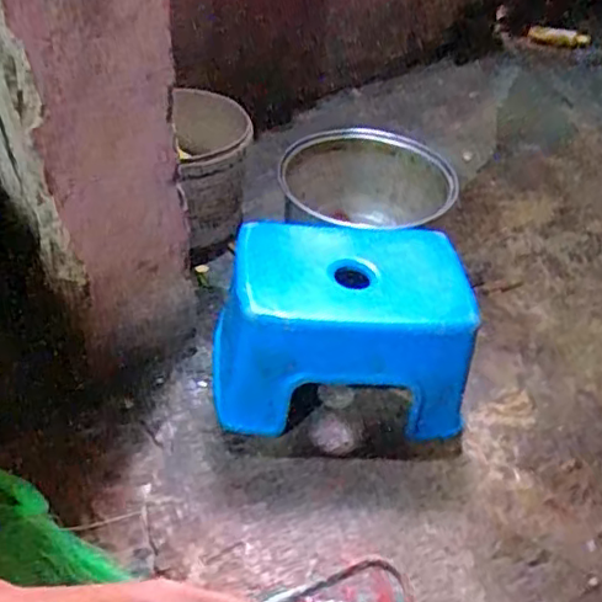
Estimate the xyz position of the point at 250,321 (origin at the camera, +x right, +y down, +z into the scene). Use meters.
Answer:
(-0.052, 0.021, 0.730)

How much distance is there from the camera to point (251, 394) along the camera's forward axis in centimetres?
78.8

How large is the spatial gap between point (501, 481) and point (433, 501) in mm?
85

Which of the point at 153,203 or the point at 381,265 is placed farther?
the point at 381,265

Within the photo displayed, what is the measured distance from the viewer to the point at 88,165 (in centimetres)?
62.2

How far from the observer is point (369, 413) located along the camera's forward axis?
857 millimetres

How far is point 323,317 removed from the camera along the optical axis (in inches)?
29.73

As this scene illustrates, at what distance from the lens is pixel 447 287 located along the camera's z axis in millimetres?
813

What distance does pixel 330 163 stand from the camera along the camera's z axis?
1042 millimetres

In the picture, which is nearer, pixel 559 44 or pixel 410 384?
pixel 410 384

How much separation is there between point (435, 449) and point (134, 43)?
0.54 m

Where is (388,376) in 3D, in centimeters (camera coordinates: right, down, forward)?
(9.2, 8.0, 78.1)

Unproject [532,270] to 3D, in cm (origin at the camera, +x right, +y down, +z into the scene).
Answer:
(34.7, -4.7, 110.7)

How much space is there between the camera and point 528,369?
3.161 feet

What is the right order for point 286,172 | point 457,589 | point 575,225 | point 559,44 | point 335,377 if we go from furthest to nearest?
point 559,44 → point 575,225 → point 286,172 → point 335,377 → point 457,589

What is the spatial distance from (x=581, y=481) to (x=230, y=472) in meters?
0.39

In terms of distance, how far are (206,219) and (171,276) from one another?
0.793 feet

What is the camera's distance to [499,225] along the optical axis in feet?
3.89

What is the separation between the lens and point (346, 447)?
0.82m

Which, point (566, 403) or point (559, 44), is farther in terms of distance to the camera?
point (559, 44)

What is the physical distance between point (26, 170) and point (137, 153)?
102mm

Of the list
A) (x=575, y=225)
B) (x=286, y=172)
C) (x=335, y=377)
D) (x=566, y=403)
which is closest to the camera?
(x=335, y=377)

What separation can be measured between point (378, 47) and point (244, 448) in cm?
72.1
